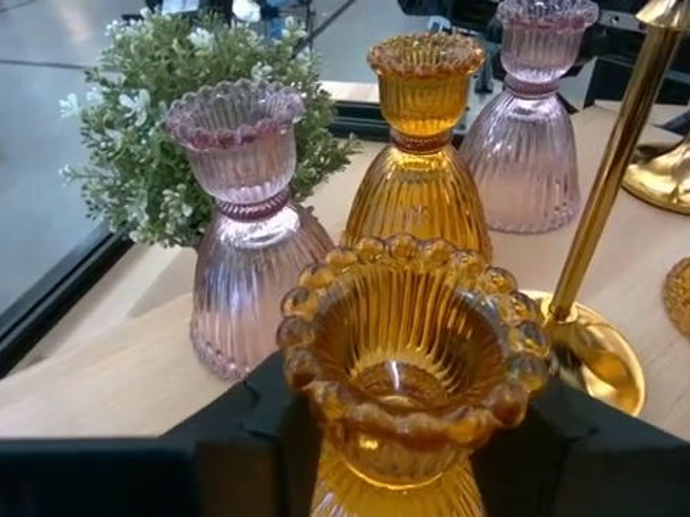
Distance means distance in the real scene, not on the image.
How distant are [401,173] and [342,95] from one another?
0.562m

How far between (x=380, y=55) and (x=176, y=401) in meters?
0.139

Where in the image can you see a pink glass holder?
(247, 236)

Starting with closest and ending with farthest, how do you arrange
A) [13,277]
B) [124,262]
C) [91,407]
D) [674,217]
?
1. [91,407]
2. [674,217]
3. [124,262]
4. [13,277]

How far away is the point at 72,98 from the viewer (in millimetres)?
302

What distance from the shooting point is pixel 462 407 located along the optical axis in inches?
2.56

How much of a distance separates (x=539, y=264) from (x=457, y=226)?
0.160 ft

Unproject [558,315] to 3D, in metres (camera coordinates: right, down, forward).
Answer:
(0.069, 0.018, 0.149)

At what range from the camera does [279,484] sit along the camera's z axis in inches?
2.43

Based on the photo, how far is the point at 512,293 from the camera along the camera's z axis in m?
0.075

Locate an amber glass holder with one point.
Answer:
(407, 376)

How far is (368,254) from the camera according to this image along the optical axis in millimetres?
81

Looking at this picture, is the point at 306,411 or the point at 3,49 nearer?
the point at 306,411

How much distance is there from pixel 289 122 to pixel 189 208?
0.535 feet

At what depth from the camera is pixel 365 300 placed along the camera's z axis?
83 mm

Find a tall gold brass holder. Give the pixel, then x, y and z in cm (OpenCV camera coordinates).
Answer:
[608,187], at (6.3, -1.7, 11.1)

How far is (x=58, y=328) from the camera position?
38.3 cm

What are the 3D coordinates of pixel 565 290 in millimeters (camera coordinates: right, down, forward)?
(66, 10, 139)

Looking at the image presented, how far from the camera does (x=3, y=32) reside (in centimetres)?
367.5

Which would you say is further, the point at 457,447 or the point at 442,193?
the point at 442,193
